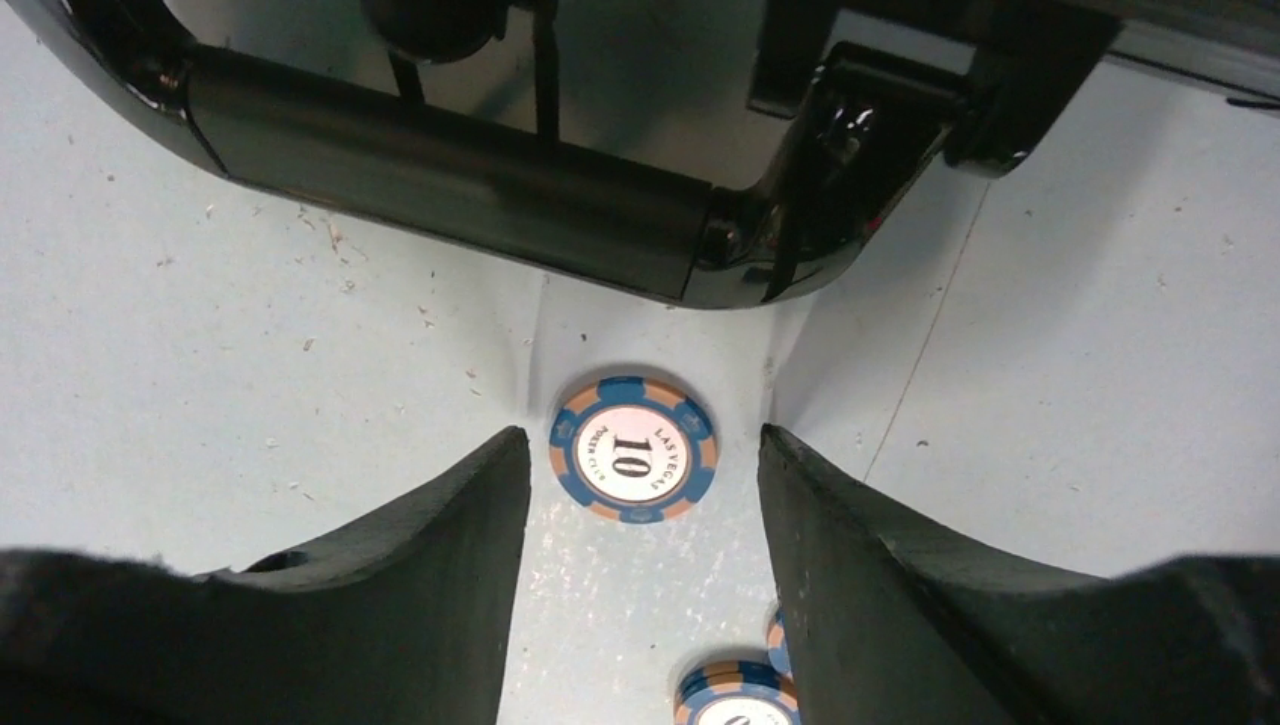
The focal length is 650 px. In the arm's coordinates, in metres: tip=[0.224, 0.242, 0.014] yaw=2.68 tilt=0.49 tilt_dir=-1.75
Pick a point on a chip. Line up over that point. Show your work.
Chip: pixel (633, 437)
Going straight down, the gripper lands at: (645, 432)
Gap right in the picture ≈ -0.004 m
Gap up in the picture ≈ -0.002 m
Picture right, in the arm's axes = (cos(yaw), sin(yaw)) = (cos(2.68), sin(2.68)) = (-0.895, 0.445)
Picture up, in the arm's axes = (-sin(yaw), cos(yaw)) = (-0.445, -0.895)
Move = gap right · picture right + gap up · picture up = -0.004 · (-0.895, 0.445) + (-0.002) · (-0.445, -0.895) = (0.004, 0.000) m
Target = tip + move = (0.224, 0.242) + (0.004, 0.000) = (0.228, 0.242) m
Distance to move = √(0.004² + 0.000²) = 0.004 m
Lined up already (within 0.02 m)? 0.004 < 0.02, so yes
